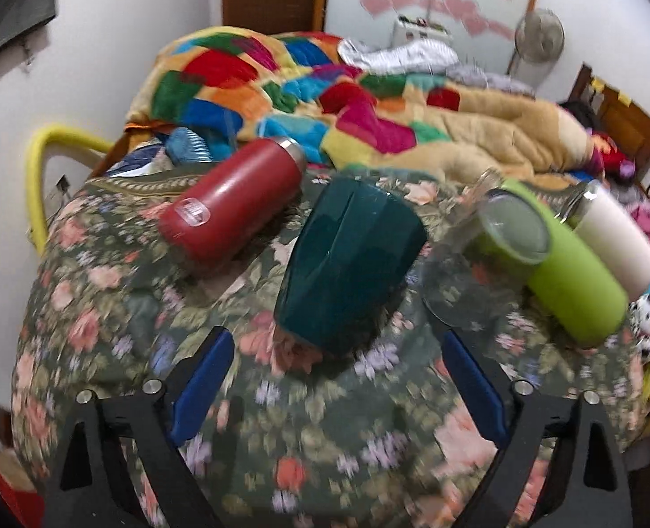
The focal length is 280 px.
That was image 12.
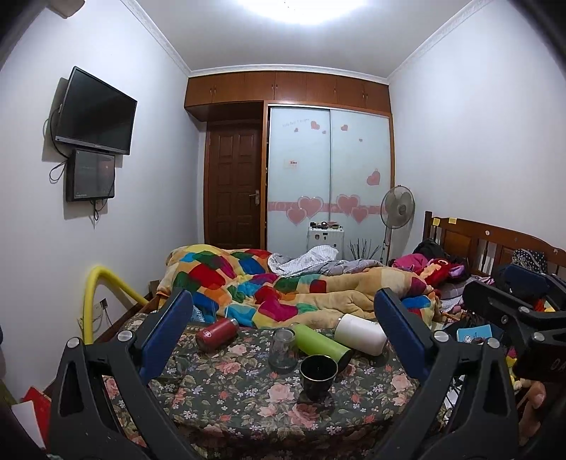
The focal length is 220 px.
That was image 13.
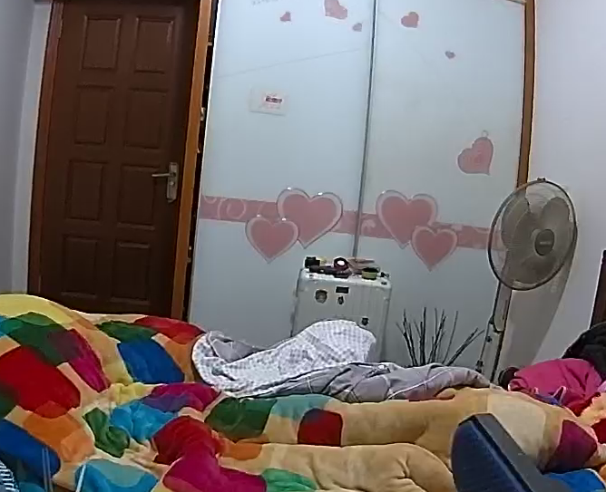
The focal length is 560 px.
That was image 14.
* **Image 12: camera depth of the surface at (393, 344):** 171 mm
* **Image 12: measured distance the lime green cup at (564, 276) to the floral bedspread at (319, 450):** 211 mm
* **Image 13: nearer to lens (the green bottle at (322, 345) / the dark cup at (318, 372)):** the dark cup
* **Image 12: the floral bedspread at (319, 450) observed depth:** 135 mm
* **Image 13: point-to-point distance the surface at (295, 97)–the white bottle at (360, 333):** 2440 mm
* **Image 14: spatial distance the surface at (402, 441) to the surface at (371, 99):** 1737 mm
